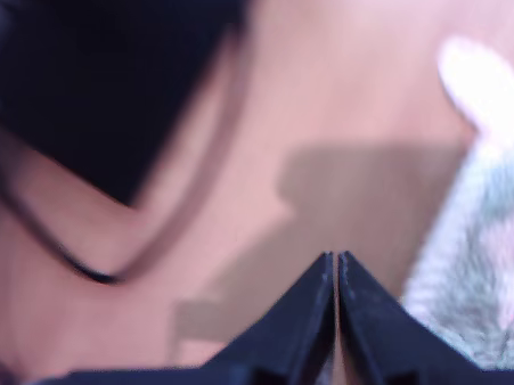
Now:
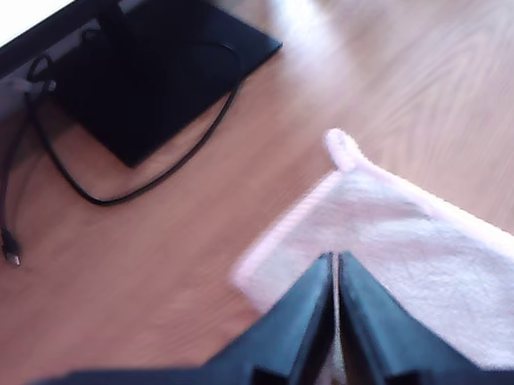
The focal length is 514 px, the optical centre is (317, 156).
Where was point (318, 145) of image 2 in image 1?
[429, 85]
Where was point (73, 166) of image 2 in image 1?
[55, 224]
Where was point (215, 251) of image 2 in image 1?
hidden
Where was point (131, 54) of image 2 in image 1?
[73, 10]
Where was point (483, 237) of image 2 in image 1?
out of view
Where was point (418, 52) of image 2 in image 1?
out of view
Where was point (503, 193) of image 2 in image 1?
out of view
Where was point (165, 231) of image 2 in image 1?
[221, 312]
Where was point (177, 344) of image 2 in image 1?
out of view
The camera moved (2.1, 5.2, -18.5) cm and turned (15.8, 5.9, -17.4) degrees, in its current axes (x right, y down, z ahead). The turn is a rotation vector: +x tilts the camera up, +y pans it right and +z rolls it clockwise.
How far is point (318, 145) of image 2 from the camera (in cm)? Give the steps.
Same point in image 1: (429, 85)
Lens distortion: small
Without the rotation = (429, 85) rotated by (-15.8, -5.9, 17.4) degrees = (370, 254)
Parallax in y = 254 - 145 = 109 px
Pixels from centre = 254 - 156 = 98 px
Depth = (focal length * move down - pixels from centre * move ahead) / parallax = (514 * 5.2 - 98 * (-18.5)) / 109 = (2672.8 - (-1813)) / 109 = 4485.8 / 109 = 41.2 cm
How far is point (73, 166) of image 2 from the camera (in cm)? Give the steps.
Same point in image 1: (55, 224)
Lens distortion: small
Without the rotation = (55, 224) rotated by (-15.8, -5.9, 17.4) degrees = (-65, 281)
Parallax in x = -65 - 73 = -138 px
Pixels from centre = -65 - 317 = -382 px
Depth = (focal length * move right - pixels from centre * move ahead) / parallax = (514 * 2.1 - (-382) * (-18.5)) / (-138) = (1079.4 - 7067) / (-138) = -5987.6 / (-138) = 43.4 cm
